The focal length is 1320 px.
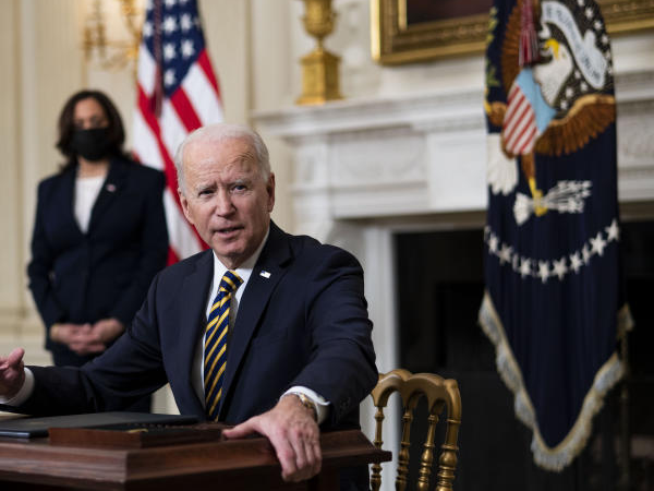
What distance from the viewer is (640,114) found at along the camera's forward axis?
16.7 ft

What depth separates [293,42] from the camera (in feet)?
21.3

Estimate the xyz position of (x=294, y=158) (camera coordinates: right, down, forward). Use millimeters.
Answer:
(-151, -407, 6182)

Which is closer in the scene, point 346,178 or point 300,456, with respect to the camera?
point 300,456

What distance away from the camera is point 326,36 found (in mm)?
6145

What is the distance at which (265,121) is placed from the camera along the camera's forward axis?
6094 mm

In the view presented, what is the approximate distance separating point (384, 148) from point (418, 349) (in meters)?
0.99

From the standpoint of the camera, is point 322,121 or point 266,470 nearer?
point 266,470

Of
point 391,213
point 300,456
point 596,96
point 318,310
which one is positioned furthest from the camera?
point 391,213

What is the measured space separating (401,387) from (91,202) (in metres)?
2.85

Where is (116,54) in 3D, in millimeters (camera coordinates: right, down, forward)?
(-1178, -1069, 7324)

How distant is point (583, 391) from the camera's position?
15.3 ft

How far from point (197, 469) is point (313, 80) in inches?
172

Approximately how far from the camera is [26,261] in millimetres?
7745

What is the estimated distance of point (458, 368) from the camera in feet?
20.0

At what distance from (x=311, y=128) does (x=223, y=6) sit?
43.6 inches

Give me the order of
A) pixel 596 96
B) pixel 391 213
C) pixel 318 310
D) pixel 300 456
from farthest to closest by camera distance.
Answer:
pixel 391 213 → pixel 596 96 → pixel 318 310 → pixel 300 456

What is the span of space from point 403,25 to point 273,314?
12.4 feet

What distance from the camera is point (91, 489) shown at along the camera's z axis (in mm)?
1776

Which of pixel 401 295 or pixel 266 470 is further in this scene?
pixel 401 295

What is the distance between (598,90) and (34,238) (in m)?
2.38

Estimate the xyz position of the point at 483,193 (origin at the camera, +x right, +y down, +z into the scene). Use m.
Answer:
(0.66, -0.22, 5.60)

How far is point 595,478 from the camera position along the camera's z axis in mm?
5566
